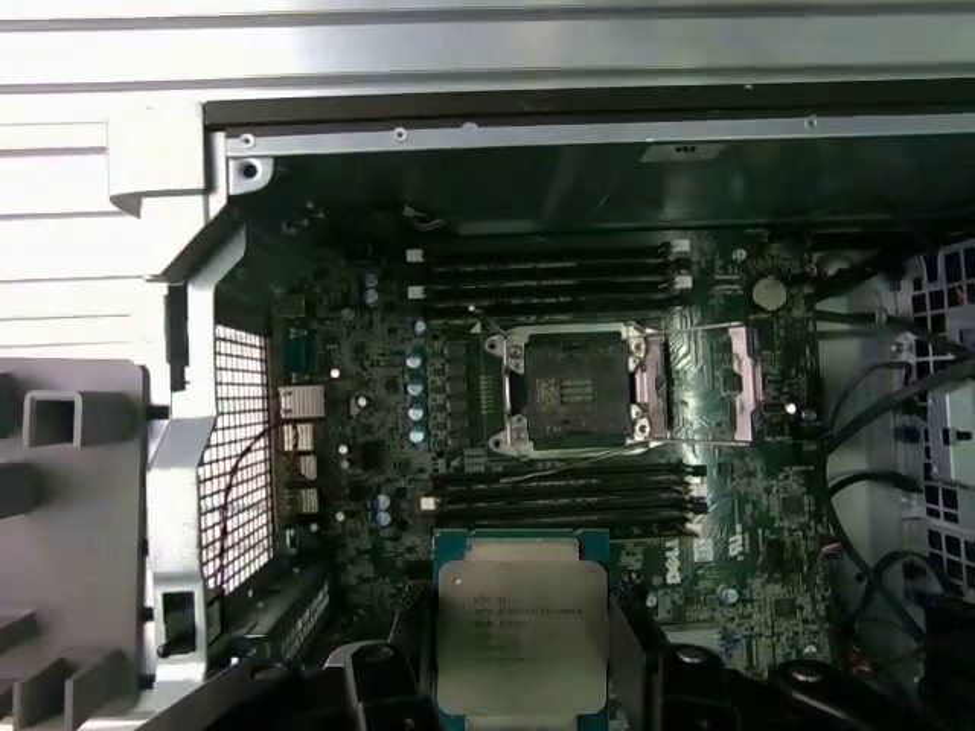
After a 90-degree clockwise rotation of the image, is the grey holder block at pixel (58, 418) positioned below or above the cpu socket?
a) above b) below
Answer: a)
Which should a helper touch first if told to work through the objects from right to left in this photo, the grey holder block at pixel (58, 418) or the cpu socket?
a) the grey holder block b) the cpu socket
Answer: b)
